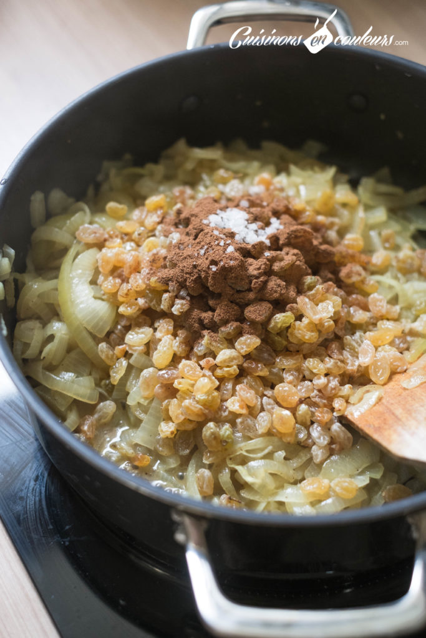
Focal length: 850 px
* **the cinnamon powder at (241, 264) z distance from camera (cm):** 44
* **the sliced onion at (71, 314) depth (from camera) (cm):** 46
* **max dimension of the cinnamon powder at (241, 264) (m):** 0.10
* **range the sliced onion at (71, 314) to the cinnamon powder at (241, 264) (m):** 0.10
